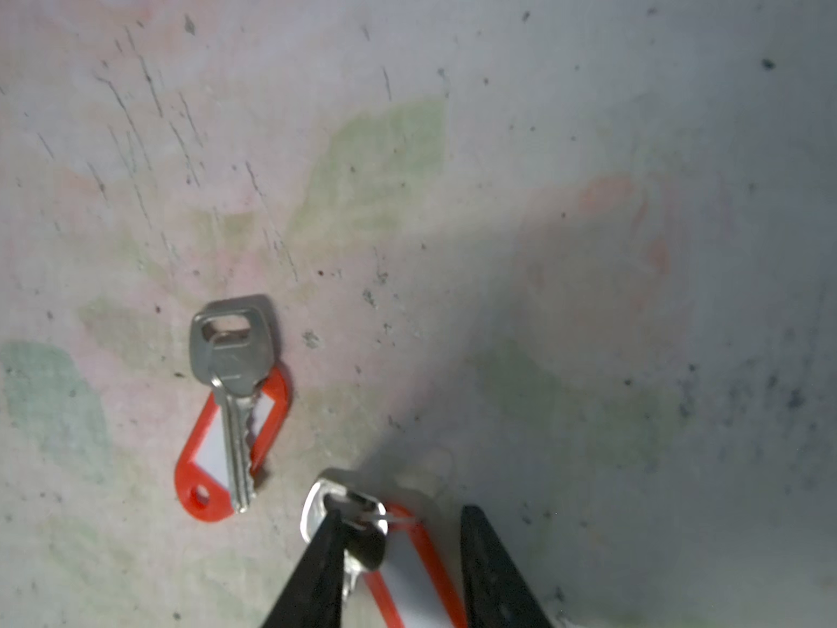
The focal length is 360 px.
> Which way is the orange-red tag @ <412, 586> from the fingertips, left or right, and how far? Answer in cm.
right by 0.5 centimetres
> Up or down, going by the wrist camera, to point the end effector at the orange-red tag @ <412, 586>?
down
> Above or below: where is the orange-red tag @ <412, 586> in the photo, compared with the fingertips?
below
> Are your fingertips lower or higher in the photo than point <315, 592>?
higher
